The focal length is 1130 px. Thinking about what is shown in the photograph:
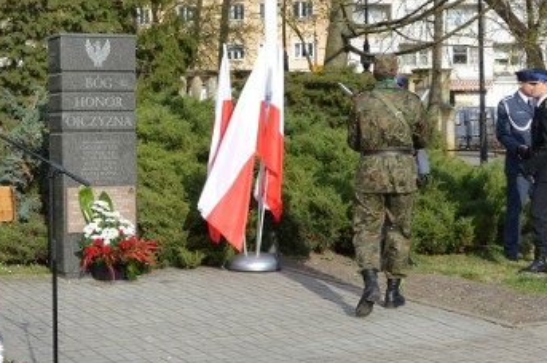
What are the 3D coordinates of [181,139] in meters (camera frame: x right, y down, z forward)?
(-1.12, -0.51, 13.70)

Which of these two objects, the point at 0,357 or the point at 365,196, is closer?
the point at 0,357

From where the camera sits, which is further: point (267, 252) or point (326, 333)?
point (267, 252)

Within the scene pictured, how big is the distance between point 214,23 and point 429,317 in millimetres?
37573

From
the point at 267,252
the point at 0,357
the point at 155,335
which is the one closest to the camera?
the point at 0,357

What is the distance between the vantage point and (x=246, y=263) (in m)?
12.0

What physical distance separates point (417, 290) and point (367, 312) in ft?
4.66

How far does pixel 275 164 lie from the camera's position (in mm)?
11423

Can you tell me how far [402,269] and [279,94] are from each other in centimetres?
236

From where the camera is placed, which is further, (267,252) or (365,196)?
(267,252)

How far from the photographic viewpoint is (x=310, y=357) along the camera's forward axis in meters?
8.11

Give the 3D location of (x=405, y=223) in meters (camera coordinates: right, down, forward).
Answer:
(1.09, 0.35, 9.74)

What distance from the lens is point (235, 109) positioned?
11.1 m

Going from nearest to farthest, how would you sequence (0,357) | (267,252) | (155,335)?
(0,357) < (155,335) < (267,252)

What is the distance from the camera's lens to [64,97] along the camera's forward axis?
1176 cm

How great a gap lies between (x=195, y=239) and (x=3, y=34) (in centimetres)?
1355

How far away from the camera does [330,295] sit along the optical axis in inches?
422

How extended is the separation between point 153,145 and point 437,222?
3.38 metres

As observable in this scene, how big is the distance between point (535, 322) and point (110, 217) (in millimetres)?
4258

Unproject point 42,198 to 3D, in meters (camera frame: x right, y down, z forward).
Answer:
(-2.72, 0.20, 13.16)

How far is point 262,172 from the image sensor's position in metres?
11.6

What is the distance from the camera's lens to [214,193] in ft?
35.4

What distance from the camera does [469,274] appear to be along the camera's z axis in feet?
39.8
